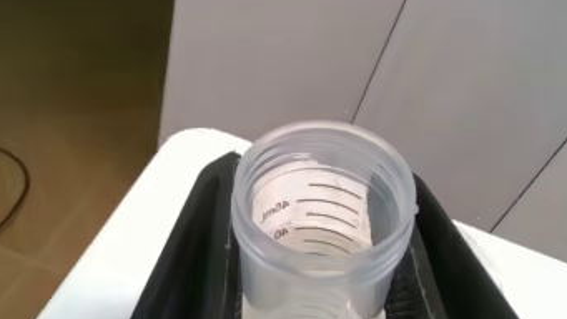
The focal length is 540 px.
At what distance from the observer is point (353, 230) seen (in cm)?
12.0

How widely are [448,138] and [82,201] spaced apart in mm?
817

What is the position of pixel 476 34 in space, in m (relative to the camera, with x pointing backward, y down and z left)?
(-0.970, -0.216, -0.334)

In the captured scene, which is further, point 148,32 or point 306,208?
point 148,32

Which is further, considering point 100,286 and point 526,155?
point 526,155

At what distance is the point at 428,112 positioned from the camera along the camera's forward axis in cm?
108.7

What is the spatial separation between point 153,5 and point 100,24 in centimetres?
22.7

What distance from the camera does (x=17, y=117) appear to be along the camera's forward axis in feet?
4.492

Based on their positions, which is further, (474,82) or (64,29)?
(64,29)

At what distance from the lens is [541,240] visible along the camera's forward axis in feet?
3.850

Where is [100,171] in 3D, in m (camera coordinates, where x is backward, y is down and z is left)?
(-1.300, 0.031, 0.450)

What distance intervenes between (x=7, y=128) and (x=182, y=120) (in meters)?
0.551

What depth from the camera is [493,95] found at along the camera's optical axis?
3.416 ft

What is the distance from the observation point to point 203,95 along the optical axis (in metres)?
1.048

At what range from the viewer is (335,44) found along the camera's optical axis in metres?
1.013

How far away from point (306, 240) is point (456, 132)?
104.2cm

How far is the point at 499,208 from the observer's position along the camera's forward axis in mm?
1229

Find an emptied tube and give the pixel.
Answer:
(318,260)
